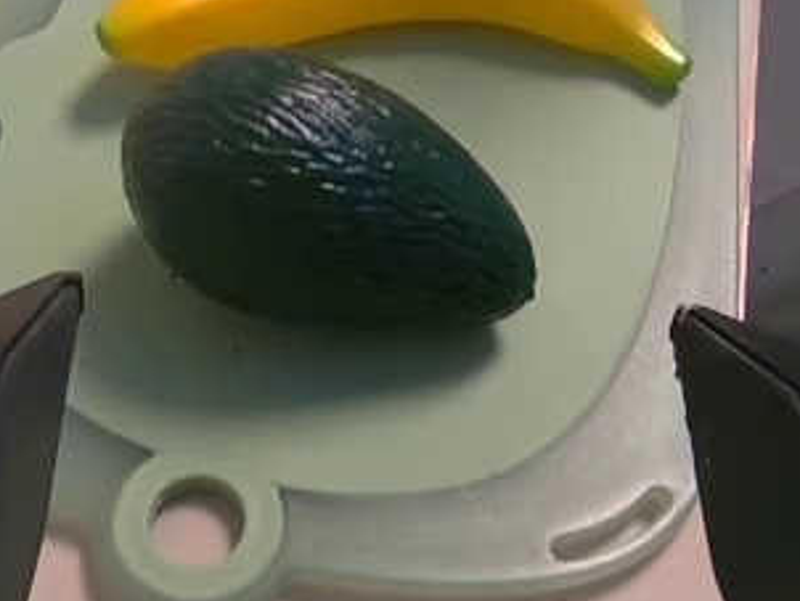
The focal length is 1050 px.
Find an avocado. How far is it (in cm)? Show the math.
Pixel: (295, 189)
Opposite edges: (122, 169), (512, 208)
Size in the image = sqrt((512 - 122)^2 + (208 - 169)^2) = 392 px
Physical size ≈ 8.3 cm
Distance from the camera = focal length * physical size / size in the image = 1050 * 8.3 / 392 = 22.2 cm
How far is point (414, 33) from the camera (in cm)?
30.3
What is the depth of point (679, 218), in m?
0.264
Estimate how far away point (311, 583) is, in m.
0.208
